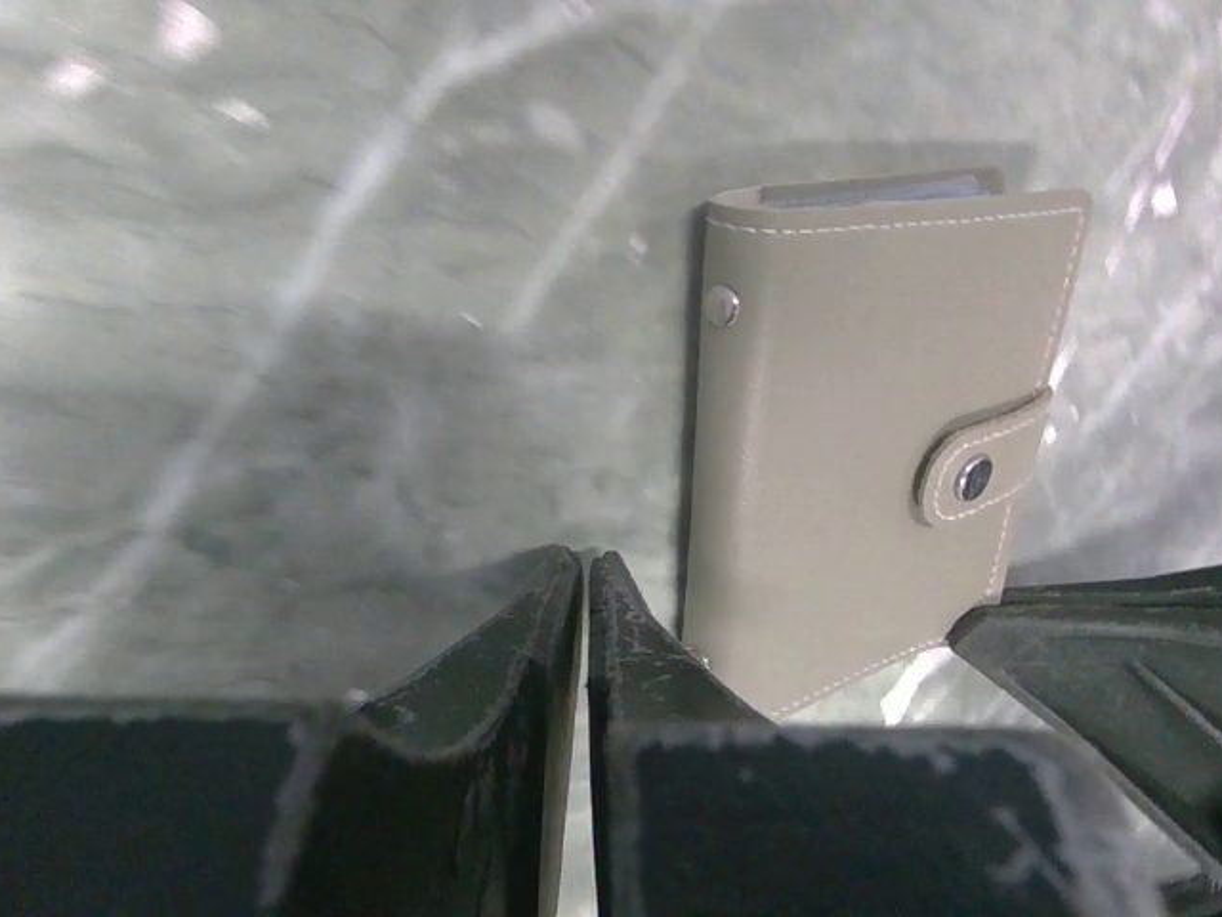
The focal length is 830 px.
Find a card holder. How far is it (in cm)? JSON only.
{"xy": [886, 281], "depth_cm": 13.4}
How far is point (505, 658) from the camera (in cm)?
9.2
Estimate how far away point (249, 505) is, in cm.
12.1
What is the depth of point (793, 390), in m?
0.14
